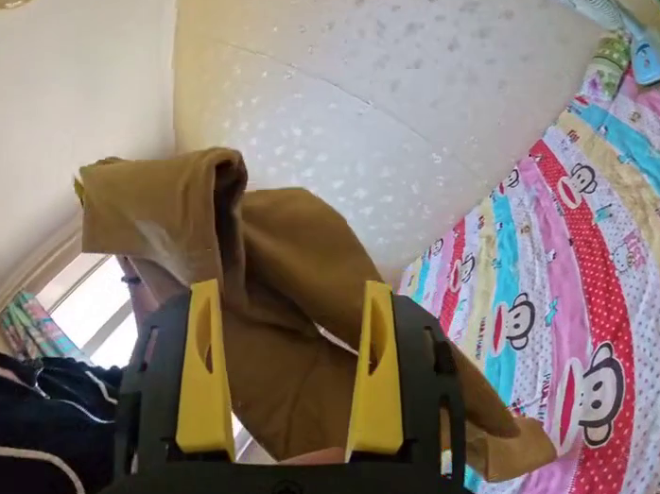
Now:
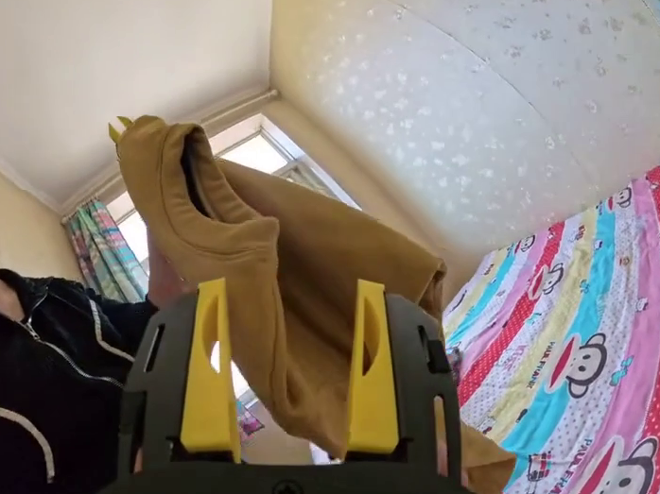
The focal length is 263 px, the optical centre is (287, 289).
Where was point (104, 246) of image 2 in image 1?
[41, 338]
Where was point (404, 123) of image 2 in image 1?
[305, 172]
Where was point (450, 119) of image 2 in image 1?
[345, 159]
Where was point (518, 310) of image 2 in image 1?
[446, 304]
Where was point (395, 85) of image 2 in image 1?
[292, 139]
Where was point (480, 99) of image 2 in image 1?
[369, 136]
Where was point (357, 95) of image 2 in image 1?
[260, 155]
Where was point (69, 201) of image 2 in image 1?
out of view
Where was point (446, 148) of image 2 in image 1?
[346, 186]
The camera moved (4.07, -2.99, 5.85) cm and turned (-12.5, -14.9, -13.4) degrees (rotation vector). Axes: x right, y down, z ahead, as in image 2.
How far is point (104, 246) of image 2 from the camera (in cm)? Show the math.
Same point in image 1: (41, 338)
Lens distortion: too large to triangulate
Estimated depth ≈ 157.2 cm
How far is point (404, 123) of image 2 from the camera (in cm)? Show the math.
Same point in image 1: (305, 172)
Lens distortion: too large to triangulate
Estimated depth ≈ 133.3 cm
